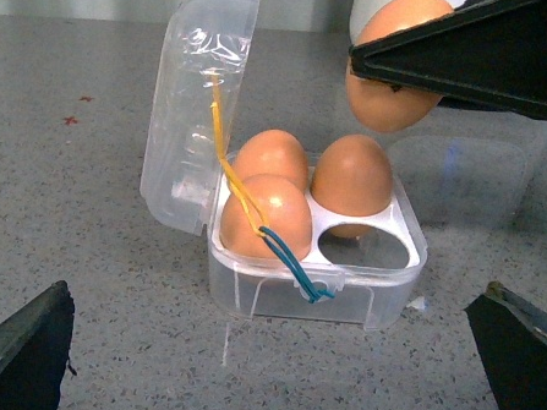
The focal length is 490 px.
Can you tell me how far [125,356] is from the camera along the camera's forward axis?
203mm

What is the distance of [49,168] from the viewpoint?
1.059 feet

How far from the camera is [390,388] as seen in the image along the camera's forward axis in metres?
0.207

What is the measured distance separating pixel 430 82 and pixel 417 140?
10.12 inches

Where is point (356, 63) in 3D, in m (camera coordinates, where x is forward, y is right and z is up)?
(0.177, 0.029, 0.051)

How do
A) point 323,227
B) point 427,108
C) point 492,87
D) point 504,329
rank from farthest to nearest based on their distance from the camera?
point 323,227, point 427,108, point 492,87, point 504,329

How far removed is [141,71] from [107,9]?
23.5cm

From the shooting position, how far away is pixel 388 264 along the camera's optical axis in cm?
24.1

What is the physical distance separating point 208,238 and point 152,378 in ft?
0.209

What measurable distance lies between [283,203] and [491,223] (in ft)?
0.575

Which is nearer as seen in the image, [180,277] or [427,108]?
[427,108]

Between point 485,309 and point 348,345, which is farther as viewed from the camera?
point 348,345

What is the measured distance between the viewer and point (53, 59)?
51.7 cm

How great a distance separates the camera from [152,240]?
269 millimetres

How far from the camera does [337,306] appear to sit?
8.78 inches

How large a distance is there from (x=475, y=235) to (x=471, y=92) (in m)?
0.157

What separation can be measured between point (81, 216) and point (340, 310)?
0.160 m

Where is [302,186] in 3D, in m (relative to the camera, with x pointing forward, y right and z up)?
(0.255, 0.015, 0.010)

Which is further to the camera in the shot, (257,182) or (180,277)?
(180,277)

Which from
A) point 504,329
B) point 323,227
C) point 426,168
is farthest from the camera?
point 426,168

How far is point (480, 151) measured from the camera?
41.5cm

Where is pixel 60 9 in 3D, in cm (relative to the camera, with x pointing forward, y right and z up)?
(66.1, -30.2, 27.8)

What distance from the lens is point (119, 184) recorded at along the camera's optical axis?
12.39 inches
